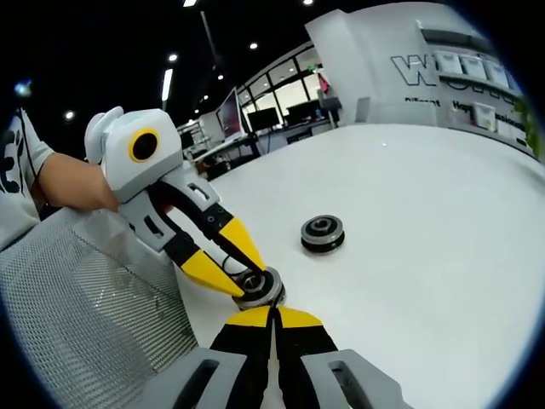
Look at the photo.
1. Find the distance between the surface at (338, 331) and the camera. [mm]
I'd say 96 millimetres.
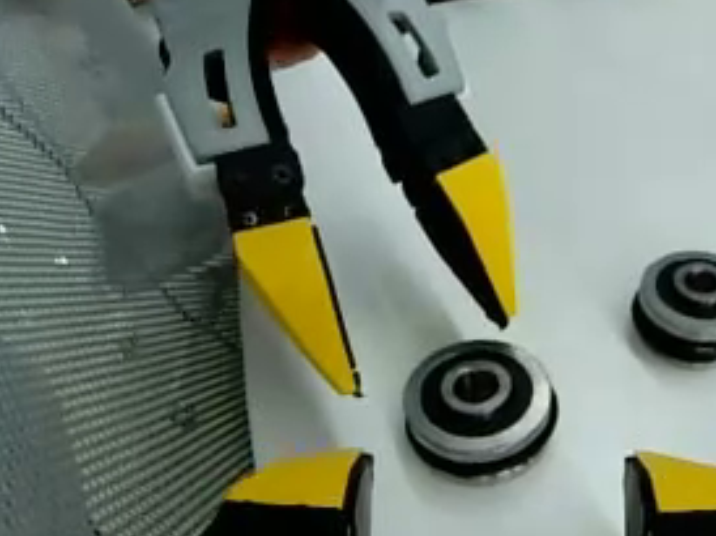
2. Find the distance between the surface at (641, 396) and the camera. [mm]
I'd say 153 millimetres.
